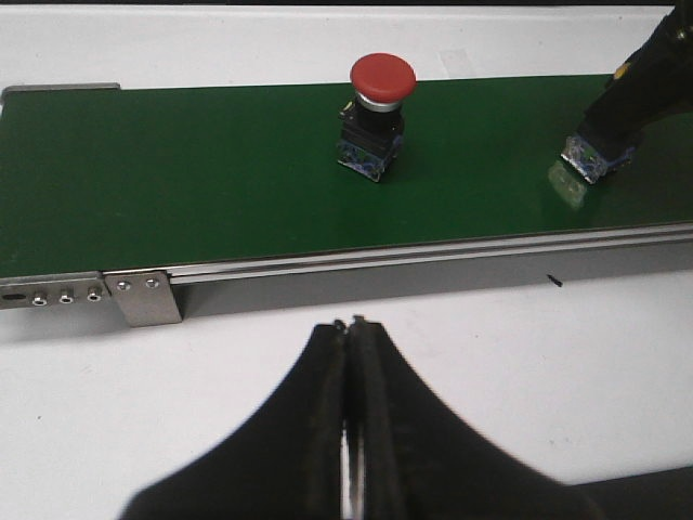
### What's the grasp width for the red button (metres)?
0.036 m.

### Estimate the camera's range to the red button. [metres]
0.294 m.

